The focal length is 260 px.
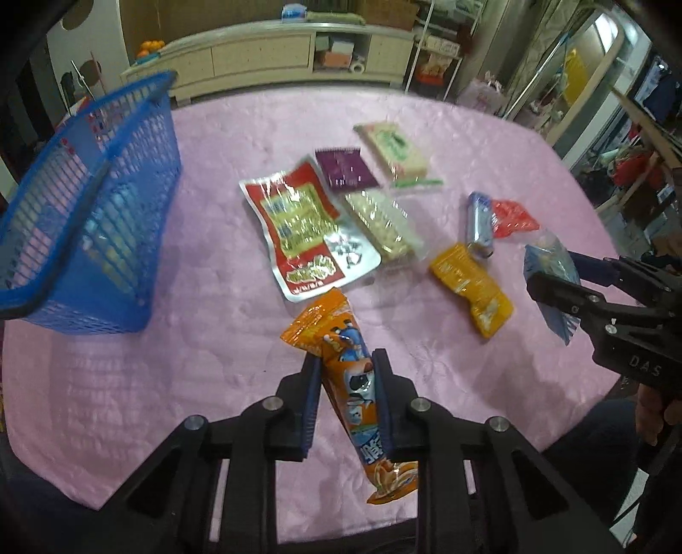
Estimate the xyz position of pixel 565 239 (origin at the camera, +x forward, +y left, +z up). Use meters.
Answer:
(0.295, -0.345, 0.073)

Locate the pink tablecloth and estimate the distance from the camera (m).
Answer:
(213,362), 0.175 m

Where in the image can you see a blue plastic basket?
[98,204]

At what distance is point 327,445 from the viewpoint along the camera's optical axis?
16.2cm

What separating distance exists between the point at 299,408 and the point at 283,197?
0.211 meters

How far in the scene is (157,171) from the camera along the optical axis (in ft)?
0.592

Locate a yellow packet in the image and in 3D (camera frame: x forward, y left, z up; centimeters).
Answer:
[473, 289], at (22.2, -11.9, -0.3)

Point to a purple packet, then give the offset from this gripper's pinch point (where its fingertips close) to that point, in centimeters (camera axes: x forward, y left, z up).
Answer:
[345,168], offset (13.4, -0.1, 16.3)

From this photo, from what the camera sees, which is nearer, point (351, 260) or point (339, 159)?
point (351, 260)

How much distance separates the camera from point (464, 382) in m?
0.192

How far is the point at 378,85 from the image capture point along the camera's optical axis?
4.218ft

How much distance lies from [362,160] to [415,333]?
7.88 inches

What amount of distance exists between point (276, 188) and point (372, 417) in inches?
8.86

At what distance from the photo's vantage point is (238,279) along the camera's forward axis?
0.673 feet

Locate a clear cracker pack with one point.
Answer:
(383, 223)

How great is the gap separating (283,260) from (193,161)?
7.81 inches

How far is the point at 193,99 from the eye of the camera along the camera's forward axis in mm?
1051

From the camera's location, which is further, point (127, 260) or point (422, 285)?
point (422, 285)

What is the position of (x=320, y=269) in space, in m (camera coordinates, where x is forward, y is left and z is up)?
(0.214, 0.020, 0.014)

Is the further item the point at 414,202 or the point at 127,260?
the point at 414,202

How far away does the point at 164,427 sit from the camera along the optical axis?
145mm

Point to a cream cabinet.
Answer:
(277, 55)

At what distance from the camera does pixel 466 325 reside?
214 mm
